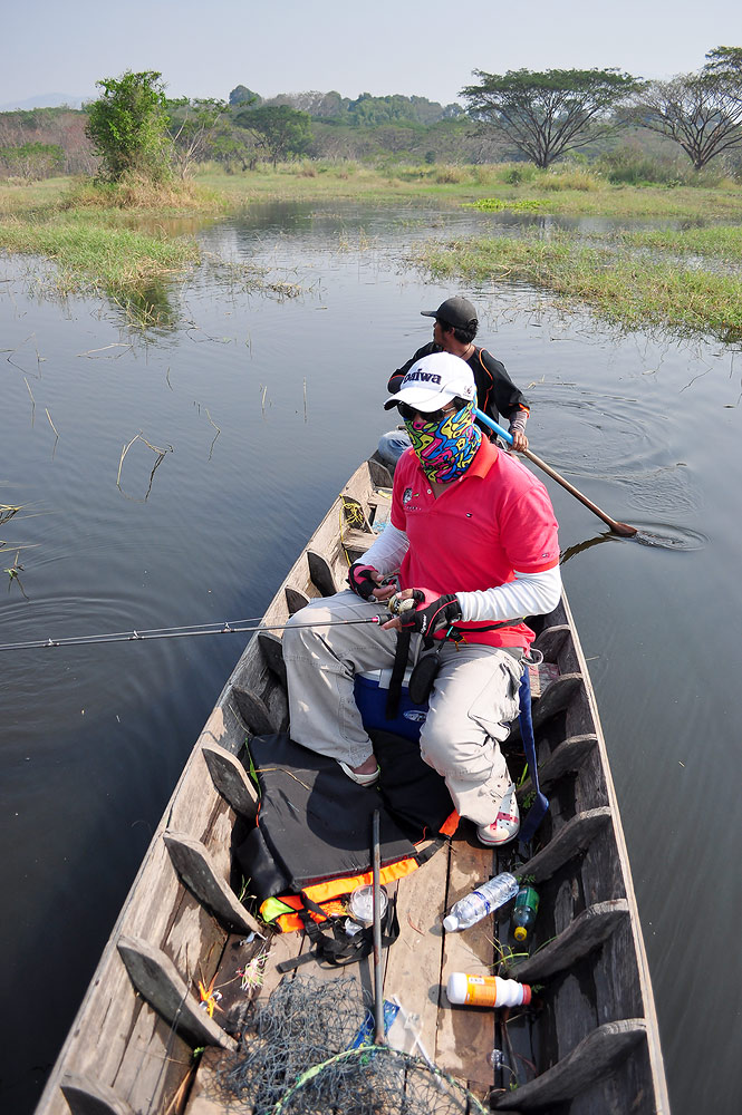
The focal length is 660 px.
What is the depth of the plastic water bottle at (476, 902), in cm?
301.2
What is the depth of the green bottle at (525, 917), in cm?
301.8
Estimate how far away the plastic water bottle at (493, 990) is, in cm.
265.8
